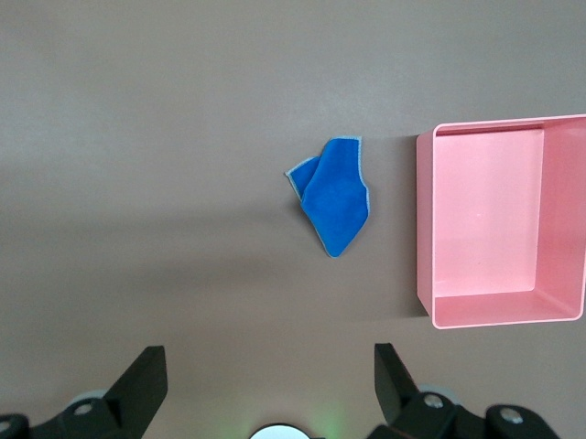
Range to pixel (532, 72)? Approximately 58.7cm.
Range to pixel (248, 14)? Approximately 57.1cm.
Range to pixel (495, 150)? Approximately 60.9cm.
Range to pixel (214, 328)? Approximately 67.5cm.
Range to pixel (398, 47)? Approximately 58.1cm.
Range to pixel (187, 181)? Approximately 62.3cm.
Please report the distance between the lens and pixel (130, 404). Approximately 11.7cm.
